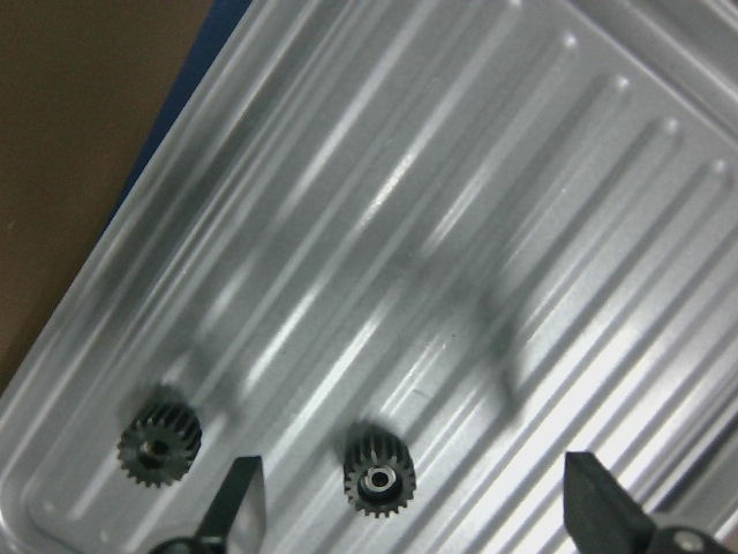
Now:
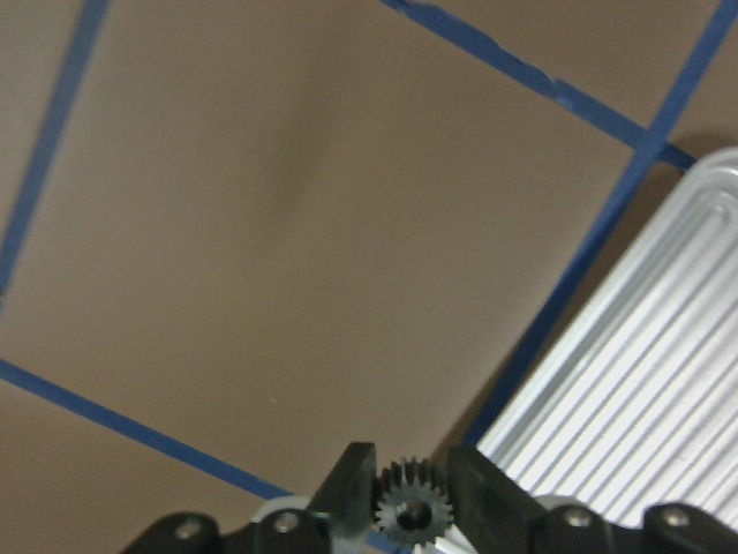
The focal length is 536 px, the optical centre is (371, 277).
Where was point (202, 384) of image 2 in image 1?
out of view
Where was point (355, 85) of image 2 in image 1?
out of view
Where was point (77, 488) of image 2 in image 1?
out of view
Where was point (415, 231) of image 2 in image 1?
out of view
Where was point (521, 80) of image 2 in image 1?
out of view
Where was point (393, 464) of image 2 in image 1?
on the gripper
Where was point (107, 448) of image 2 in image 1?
out of view
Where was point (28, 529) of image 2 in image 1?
out of view
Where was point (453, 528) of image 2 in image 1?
on the gripper
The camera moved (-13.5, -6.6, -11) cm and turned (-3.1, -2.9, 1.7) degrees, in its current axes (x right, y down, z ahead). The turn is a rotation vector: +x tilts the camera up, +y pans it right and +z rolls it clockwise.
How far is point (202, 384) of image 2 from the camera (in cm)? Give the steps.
Match in image 1: out of view, so can't triangulate
Depth by eye ≈ 27.1 cm
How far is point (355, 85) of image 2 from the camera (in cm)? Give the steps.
Match in image 1: out of view, so can't triangulate
Depth by eye ≈ 23.6 cm
